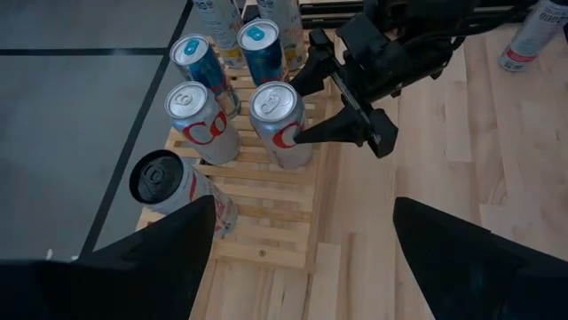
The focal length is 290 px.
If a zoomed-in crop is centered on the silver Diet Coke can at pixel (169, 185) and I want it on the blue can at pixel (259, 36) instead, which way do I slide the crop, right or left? right
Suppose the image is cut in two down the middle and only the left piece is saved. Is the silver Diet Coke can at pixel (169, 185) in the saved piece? yes
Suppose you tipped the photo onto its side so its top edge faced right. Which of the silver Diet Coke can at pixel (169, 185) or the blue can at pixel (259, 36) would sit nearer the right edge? the blue can
